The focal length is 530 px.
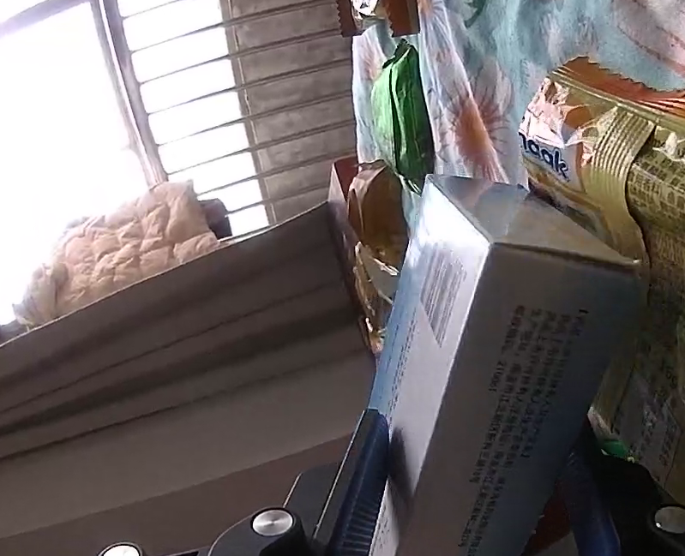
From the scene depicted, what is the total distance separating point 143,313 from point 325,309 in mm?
546

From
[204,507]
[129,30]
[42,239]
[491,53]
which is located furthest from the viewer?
[42,239]

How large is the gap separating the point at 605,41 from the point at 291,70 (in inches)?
88.74

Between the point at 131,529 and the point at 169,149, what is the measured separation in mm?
1554

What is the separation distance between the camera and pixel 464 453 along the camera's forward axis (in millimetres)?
92

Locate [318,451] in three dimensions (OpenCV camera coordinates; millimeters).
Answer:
(-79, 473, 1402)

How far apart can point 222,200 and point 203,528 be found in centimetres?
151.9

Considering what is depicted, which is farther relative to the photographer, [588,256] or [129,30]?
[129,30]

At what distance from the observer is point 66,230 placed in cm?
215.6

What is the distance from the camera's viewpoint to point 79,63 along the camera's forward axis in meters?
1.956

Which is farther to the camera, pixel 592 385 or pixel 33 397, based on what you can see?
pixel 33 397

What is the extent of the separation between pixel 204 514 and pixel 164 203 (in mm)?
1197

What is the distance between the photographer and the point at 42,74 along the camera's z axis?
193.1 cm

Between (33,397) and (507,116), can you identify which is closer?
(507,116)

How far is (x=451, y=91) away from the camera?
0.187m

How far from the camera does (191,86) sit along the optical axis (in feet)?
6.847

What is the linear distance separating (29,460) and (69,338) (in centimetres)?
48.5

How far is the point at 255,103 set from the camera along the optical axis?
7.298ft

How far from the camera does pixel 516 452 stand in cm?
9.1

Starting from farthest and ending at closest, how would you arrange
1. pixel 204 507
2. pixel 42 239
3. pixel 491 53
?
pixel 42 239, pixel 204 507, pixel 491 53

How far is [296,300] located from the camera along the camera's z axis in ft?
5.167

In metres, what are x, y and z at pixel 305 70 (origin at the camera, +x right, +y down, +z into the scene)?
(-0.193, -0.897, 2.191)

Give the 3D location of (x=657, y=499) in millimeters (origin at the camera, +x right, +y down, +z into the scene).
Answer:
(53, 40, 75)
